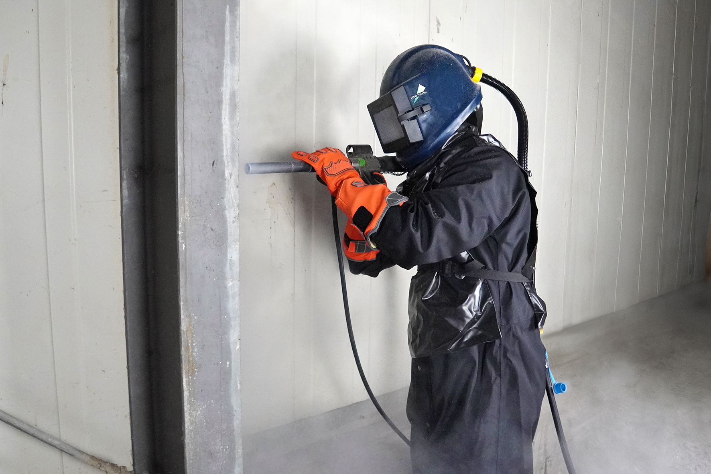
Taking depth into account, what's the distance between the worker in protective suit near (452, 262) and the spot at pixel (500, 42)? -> 1.63 metres
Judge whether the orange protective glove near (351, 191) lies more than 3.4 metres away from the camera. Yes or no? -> No
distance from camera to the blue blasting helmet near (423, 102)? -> 2.45 metres
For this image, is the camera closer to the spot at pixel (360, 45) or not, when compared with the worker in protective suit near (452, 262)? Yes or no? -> No
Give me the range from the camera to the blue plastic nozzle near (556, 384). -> 2.72 metres
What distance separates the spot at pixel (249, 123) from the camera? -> 2.70 metres
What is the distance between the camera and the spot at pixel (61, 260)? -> 2.22 metres
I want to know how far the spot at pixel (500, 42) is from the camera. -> 3.69 metres
